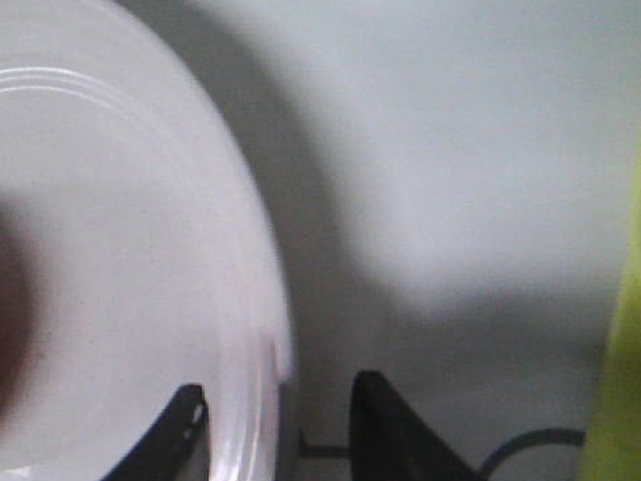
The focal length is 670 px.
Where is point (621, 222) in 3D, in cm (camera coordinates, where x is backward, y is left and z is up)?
(-12.3, -5.3, 0.3)

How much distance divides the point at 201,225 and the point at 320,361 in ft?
0.141

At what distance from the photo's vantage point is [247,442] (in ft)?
0.470

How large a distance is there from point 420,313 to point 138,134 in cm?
8.3

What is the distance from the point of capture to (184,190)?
158mm

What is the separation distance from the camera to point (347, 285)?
5.54 inches

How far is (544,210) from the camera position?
0.128 m

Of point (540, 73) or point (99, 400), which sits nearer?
point (540, 73)

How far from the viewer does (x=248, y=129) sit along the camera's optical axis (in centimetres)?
15.4

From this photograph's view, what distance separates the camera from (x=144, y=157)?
0.164 m

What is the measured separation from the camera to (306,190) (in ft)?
0.480

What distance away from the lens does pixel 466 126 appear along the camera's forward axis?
13.5cm

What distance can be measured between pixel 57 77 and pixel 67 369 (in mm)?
78

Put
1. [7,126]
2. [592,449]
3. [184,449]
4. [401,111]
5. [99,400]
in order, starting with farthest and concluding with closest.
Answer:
[7,126] > [99,400] > [401,111] > [592,449] > [184,449]

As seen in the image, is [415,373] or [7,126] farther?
[7,126]

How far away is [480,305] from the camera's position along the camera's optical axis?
0.427 feet

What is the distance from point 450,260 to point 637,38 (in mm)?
51

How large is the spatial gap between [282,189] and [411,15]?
0.045 metres

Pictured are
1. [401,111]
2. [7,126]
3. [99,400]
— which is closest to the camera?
[401,111]

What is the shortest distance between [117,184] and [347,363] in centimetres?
7.5

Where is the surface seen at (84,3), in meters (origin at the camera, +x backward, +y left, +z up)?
(-0.165, 0.059, 0.059)

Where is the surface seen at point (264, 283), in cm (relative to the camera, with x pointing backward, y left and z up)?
(-14.7, 1.2, -1.0)

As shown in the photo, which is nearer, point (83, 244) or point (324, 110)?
point (324, 110)
